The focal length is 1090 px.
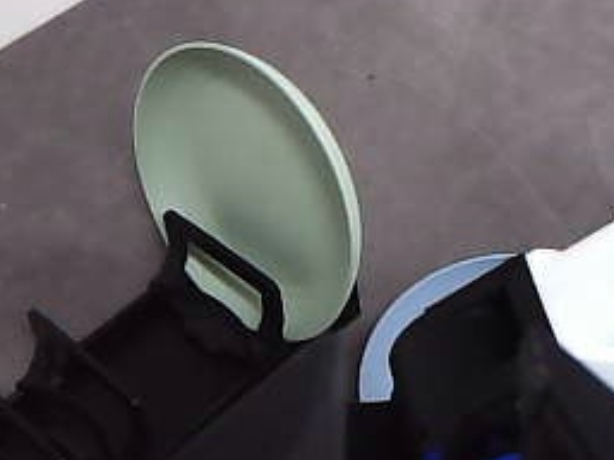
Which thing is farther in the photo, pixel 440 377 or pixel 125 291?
pixel 125 291

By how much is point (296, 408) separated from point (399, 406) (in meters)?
0.301

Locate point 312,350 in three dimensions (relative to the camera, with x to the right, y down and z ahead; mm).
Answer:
(1, 14, 127)

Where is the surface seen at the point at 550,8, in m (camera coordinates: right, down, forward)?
(0.216, -0.198, 0.944)

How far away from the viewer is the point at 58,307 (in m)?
0.775

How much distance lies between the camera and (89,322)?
2.507ft

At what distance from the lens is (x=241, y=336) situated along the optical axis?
0.718 metres

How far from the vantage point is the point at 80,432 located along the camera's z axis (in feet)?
2.236

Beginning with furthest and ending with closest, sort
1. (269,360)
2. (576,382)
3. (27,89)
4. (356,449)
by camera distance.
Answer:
(27,89) > (269,360) > (356,449) > (576,382)

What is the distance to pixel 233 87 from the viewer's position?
26.54 inches

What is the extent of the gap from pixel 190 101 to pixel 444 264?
0.209m

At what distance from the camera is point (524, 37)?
0.919m

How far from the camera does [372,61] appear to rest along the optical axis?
36.14 inches

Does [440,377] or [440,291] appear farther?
[440,291]

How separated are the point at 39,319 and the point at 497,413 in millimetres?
377

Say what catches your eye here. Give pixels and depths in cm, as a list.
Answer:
- rack [92, 398]: 69.8 cm

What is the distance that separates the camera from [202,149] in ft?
2.369

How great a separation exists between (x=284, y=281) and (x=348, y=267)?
0.266 feet
